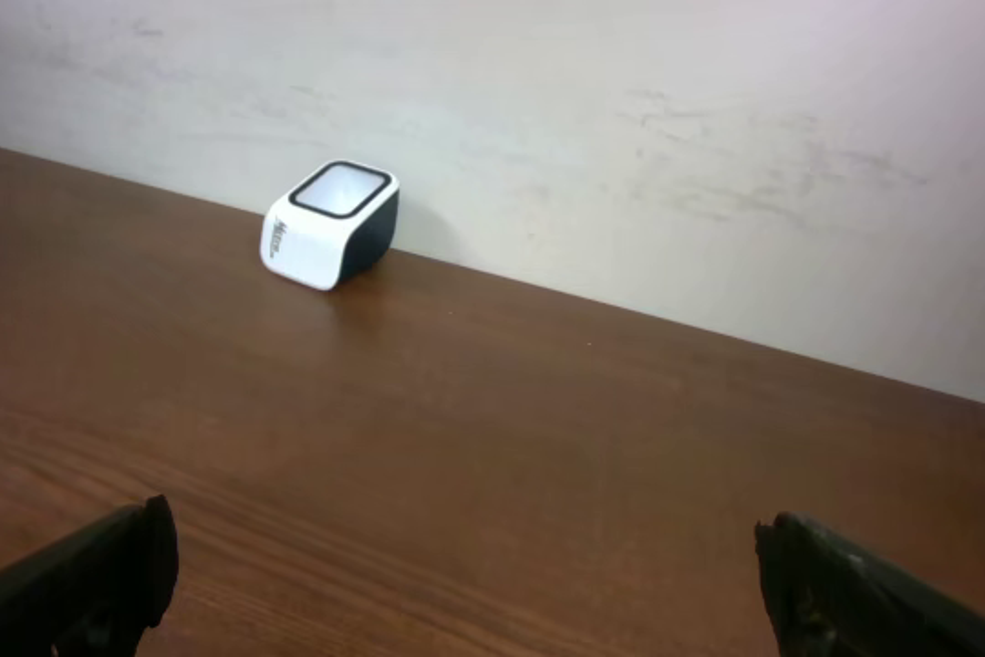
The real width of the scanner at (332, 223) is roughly 12.1 centimeters.
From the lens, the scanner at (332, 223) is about 53.1 centimeters away.
